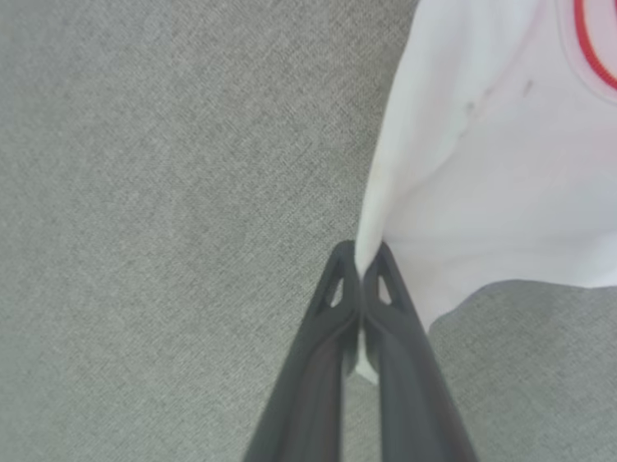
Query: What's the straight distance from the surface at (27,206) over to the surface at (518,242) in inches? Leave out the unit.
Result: 9.2
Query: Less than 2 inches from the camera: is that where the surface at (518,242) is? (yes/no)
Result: no
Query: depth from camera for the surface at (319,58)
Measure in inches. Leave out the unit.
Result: 5.8
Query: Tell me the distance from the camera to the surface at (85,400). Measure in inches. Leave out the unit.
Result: 9.0
